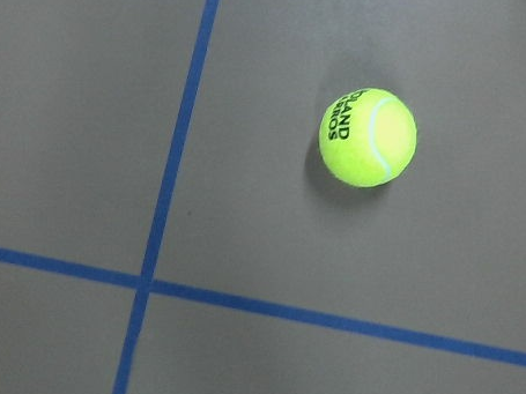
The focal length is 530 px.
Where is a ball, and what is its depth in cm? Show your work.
Location: (369, 128)
Edge pixels: (332, 172), (401, 103)
Apparent span = sqrt((401 - 332)**2 + (172 - 103)**2) = 98 px
Actual span ~ 6.5 cm
Depth = focal length * actual span / apparent span = 530 * 6.5 / 98 = 35.2 cm
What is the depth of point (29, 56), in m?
0.40
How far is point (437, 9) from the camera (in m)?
0.41
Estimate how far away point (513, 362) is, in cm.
39.8
